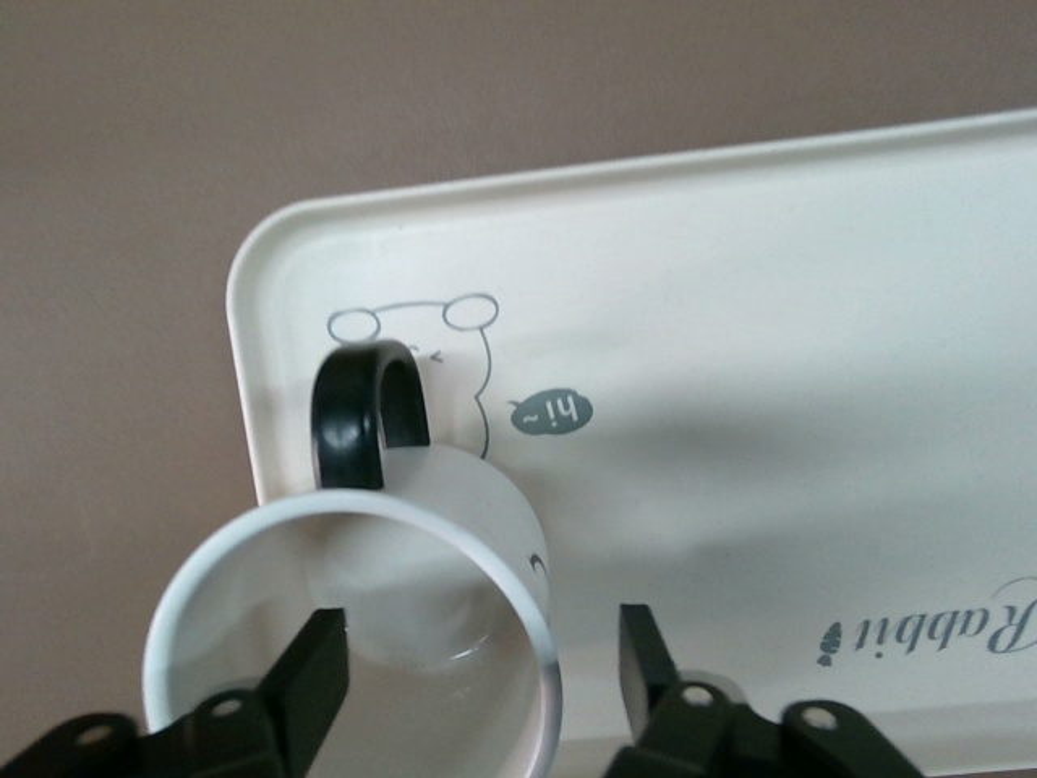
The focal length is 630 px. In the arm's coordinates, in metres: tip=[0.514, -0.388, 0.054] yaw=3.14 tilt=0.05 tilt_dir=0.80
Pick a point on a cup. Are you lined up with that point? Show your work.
Cup: pixel (451, 639)
Where the gripper would land: (501, 546)
Error right in the picture ≈ -0.016 m
Error up in the picture ≈ -0.027 m
Picture right, in the arm's axes = (cos(yaw), sin(yaw)) = (cos(3.14), sin(3.14)) = (-1.000, 0.002)
Picture up, in the arm's axes = (-sin(yaw), cos(yaw)) = (-0.002, -1.000)
Move = error right × picture right + error up × picture up = -0.016 × (-1.000, 0.002) + (-0.027) × (-0.002, -1.000) = (0.016, 0.027) m
New position = tip + move = (0.514, -0.388) + (0.016, 0.027) = (0.530, -0.361) m
Distance to move = √(0.016² + 0.027²) = 0.031 m
Lined up (within 0.02 m)? 0.031 ≥ 0.02, so no
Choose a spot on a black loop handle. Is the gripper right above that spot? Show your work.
Black loop handle: pixel (368, 401)
Where the gripper would land: (501, 546)
Error right in the picture ≈ -0.025 m
Error up in the picture ≈ 0.062 m
Picture right, in the arm's axes = (cos(yaw), sin(yaw)) = (cos(3.14), sin(3.14)) = (-1.000, 0.002)
Picture up, in the arm's axes = (-sin(yaw), cos(yaw)) = (-0.002, -1.000)
Move = error right × picture right + error up × picture up = -0.025 × (-1.000, 0.002) + 0.062 × (-0.002, -1.000) = (0.025, -0.062) m
New position = tip + move = (0.514, -0.388) + (0.025, -0.062) = (0.539, -0.450) m
Distance to move = √(0.025² + (-0.062)²) = 0.067 m
Lined up (within 0.02 m)? 0.067 ≥ 0.02, so no
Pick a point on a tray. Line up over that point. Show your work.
Tray: pixel (747, 365)
Where the gripper would land: (501, 546)
Error right in the picture ≈ 0.088 m
Error up in the picture ≈ 0.063 m
Picture right, in the arm's axes = (cos(yaw), sin(yaw)) = (cos(3.14), sin(3.14)) = (-1.000, 0.002)
Picture up, in the arm's axes = (-sin(yaw), cos(yaw)) = (-0.002, -1.000)
Move = error right × picture right + error up × picture up = 0.088 × (-1.000, 0.002) + 0.063 × (-0.002, -1.000) = (-0.088, -0.063) m
New position = tip + move = (0.514, -0.388) + (-0.088, -0.063) = (0.426, -0.451) m
Distance to move = √((-0.088)² + (-0.063)²) = 0.108 m
Already lined up (within 0.02 m)? 0.108 ≥ 0.02, so no
